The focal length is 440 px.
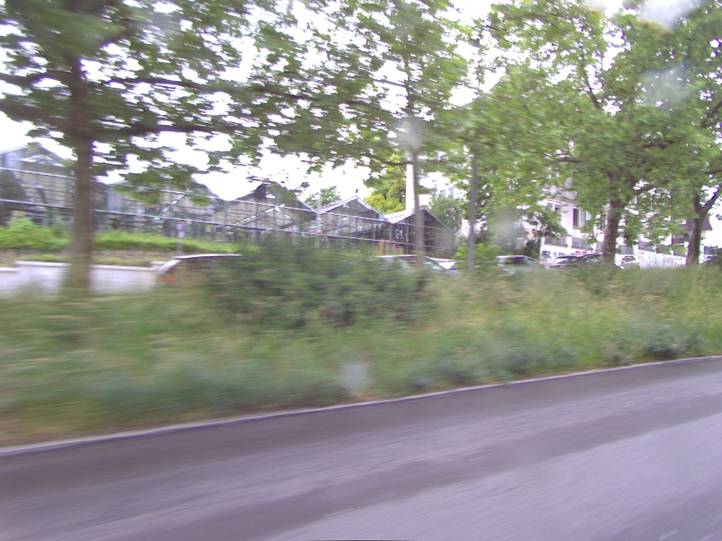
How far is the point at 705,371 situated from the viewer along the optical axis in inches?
301

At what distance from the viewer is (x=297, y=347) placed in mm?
6453

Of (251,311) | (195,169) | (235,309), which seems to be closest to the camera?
(251,311)

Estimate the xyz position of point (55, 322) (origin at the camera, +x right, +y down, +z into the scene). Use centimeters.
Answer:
(-392, 64, 571)

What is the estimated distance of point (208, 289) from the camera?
7541mm

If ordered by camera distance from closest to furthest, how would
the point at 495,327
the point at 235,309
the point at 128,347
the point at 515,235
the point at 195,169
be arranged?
the point at 128,347, the point at 235,309, the point at 495,327, the point at 195,169, the point at 515,235

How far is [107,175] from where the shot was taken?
33.4 ft

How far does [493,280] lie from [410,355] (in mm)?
6489

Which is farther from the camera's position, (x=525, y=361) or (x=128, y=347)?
(x=525, y=361)

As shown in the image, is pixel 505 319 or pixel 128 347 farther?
pixel 505 319

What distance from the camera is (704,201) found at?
21588mm

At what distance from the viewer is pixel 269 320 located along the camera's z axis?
21.5 ft

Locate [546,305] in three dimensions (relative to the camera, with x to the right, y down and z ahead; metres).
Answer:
(4.23, 0.77, 10.11)

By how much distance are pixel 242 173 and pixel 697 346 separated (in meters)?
11.5

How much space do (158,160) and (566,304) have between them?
10.2m

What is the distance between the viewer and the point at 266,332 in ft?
20.0

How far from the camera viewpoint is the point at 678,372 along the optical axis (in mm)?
7407

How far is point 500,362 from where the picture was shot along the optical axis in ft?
23.3

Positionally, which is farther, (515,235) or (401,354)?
(515,235)

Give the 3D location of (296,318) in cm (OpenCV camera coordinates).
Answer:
(-99, 71, 682)

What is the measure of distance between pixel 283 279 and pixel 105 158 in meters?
5.37

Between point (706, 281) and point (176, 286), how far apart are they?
61.8 feet

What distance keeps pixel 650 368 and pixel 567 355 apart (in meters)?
2.03
